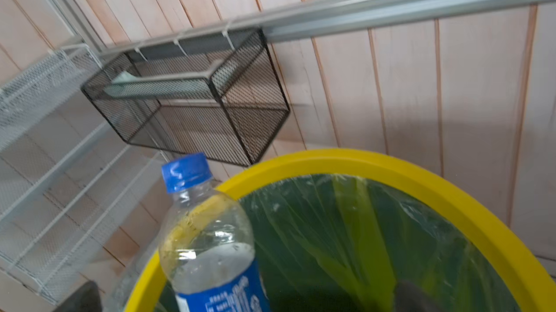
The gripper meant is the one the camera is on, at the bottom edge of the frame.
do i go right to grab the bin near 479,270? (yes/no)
Yes.
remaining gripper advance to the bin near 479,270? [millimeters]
59 mm from the fingertips.
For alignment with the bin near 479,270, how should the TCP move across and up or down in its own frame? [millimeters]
The gripper should go 142 mm right and 64 mm down.
